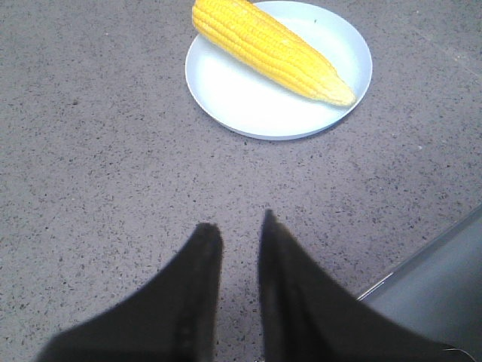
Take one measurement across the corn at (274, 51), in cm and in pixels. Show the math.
Actual span ~ 4.5 cm
Endpoints: (261, 72), (289, 30)
Span in the image = sqrt((289 - 261)**2 + (72 - 30)**2) = 50 px
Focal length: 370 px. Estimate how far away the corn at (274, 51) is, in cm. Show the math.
Distance = focal length * actual span / span in the image = 370 * 4.5 / 50 = 33.3 cm
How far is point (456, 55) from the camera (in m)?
0.384
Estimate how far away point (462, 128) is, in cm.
33.8
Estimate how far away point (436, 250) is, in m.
0.282
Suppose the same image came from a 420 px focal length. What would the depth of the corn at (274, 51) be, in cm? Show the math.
Distance = focal length * actual span / span in the image = 420 * 4.5 / 50 = 37.8 cm
